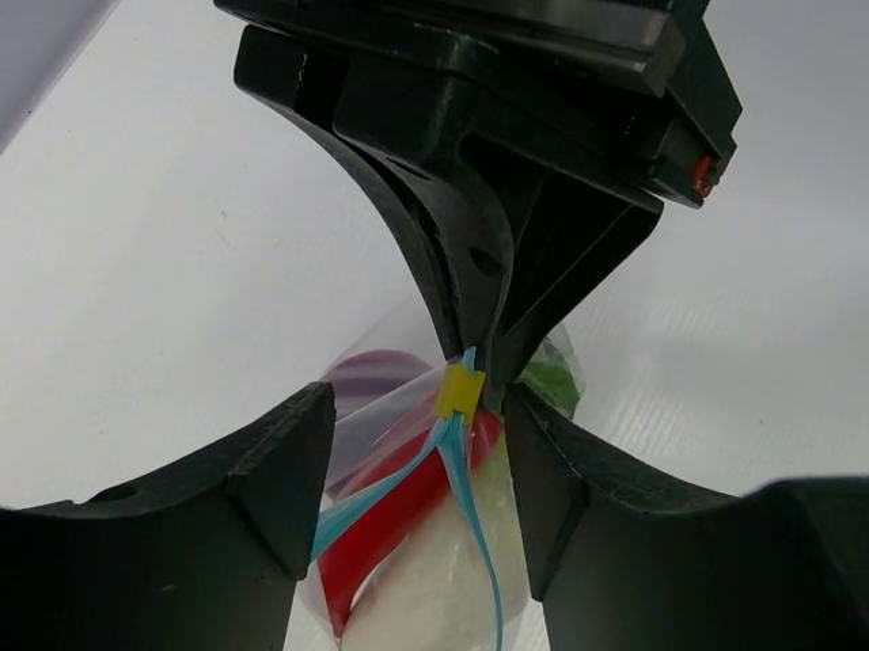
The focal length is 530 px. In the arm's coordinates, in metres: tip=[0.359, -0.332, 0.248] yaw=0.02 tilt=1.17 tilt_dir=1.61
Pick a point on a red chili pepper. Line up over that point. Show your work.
Red chili pepper: pixel (378, 532)
Spot straight below the gripper: (444, 446)
Gap right in the picture ≈ -0.015 m
Gap up in the picture ≈ -0.040 m
Picture right, in the arm's axes = (cos(yaw), sin(yaw)) = (cos(0.02), sin(0.02)) = (1.000, 0.020)
Picture up, in the arm's axes = (-sin(yaw), cos(yaw)) = (-0.020, 1.000)
Move = gap right × picture right + gap up × picture up = -0.015 × (1.000, 0.020) + (-0.040) × (-0.020, 1.000) = (-0.014, -0.040) m
Goal = tip + move = (0.359, -0.332) + (-0.014, -0.040) = (0.345, -0.372) m
Length of the move = √((-0.014)² + (-0.040)²) = 0.042 m
Lined up to begin with (within 0.02 m)? 0.042 ≥ 0.02, so no
